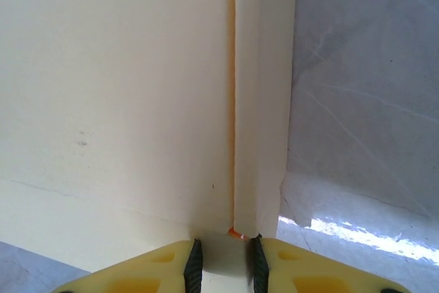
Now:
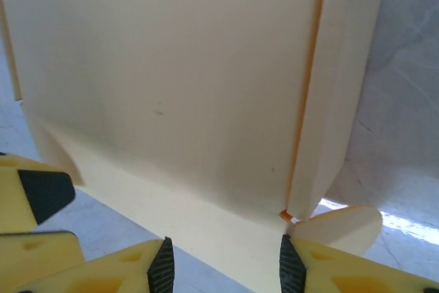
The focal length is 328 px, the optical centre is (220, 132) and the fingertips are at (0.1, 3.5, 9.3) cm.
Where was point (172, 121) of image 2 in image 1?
[95, 148]
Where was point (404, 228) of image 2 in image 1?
[332, 241]
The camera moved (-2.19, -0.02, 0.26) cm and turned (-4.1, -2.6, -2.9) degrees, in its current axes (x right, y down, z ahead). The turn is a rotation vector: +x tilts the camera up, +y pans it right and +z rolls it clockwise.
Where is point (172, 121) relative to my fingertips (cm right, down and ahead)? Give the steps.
Match in image 1: (95, 148)
Lens distortion: small
Corrected for the turn = (95, 148) rotated by (4.1, 2.6, 2.9) degrees = (112, 119)
Shift in x = 112 − 172 = -60 px
Pixels from centre = 112 − 220 = -108 px
Depth = (focal length × move right − pixels from centre × move ahead) ÷ shift = (328 × (-2.19) − (-108) × 0.26) ÷ (-60) = (-718.32 − (-28.08)) ÷ (-60) = -690.24 ÷ (-60) = 11.5 cm
Right of the camera = (x − centre x) × depth ÷ focal length = (172 − 220) × 11.5 ÷ 328 = -1.7 cm
Down from the camera = (y − centre y) × depth ÷ focal length = (121 − 132) × 11.5 ÷ 328 = -0.4 cm
From the fingertips = (right, down, depth) − fingertips = (-1.7, -0.4, 11.5) − (0.1, 3.5, 9.3) = (-1.8, -3.9, 2.2) cm
Would closing now pinch that exact spot? no
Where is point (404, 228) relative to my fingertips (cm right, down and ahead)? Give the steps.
Match in image 1: (332, 241)
Lens distortion: small
Corrected for the turn = (332, 241) rotated by (4.1, 2.6, 2.9) degrees = (341, 223)
Shift in x = 341 − 404 = -63 px
Pixels from centre = 341 − 220 = 121 px
Depth = (focal length × move right − pixels from centre × move ahead) ÷ shift = (328 × (-2.19) − 121 × 0.26) ÷ (-63) = (-718.32 − 31.46) ÷ (-63) = -749.78 ÷ (-63) = 11.9 cm
Right of the camera = (x − centre x) × depth ÷ focal length = (404 − 220) × 11.9 ÷ 328 = 6.7 cm
Down from the camera = (y − centre y) × depth ÷ focal length = (228 − 132) × 11.9 ÷ 328 = 3.5 cm
From the fingertips = (right, down, depth) − fingertips = (6.7, 3.5, 11.9) − (0.1, 3.5, 9.3) = (6.6, 0.0, 2.6) cm
Would closing now pinch that exact spot? no
